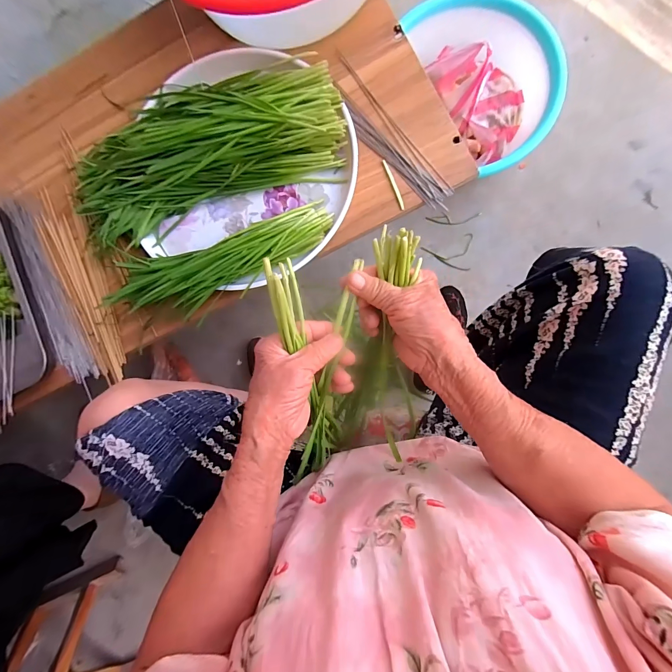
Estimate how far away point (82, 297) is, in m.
0.52
